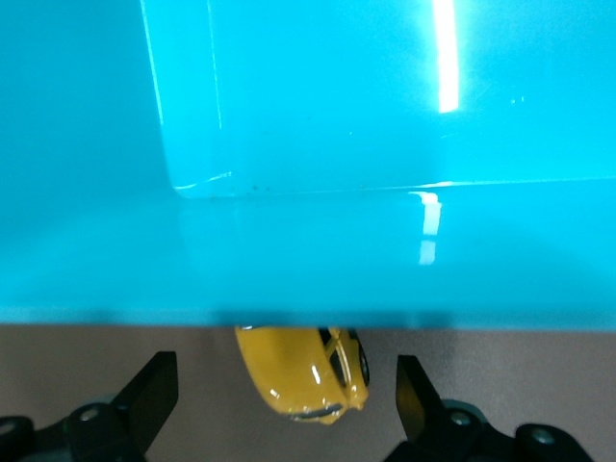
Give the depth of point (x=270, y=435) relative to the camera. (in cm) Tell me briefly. From the viewpoint of this photo, point (x=270, y=435) is 20.6 centimeters away.
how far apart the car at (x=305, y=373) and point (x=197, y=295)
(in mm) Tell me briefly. A straight line from the car at (x=305, y=373) to point (x=197, y=295) would be 87 millimeters long.
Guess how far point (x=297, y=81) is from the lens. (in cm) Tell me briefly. Along the camera's viewing axis, point (x=297, y=81) is 15.6 centimeters out.
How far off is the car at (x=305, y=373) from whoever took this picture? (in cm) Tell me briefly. The car at (x=305, y=373) is at a depth of 15.6 centimeters.
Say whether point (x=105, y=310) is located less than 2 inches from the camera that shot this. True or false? False.
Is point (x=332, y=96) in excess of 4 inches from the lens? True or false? True.
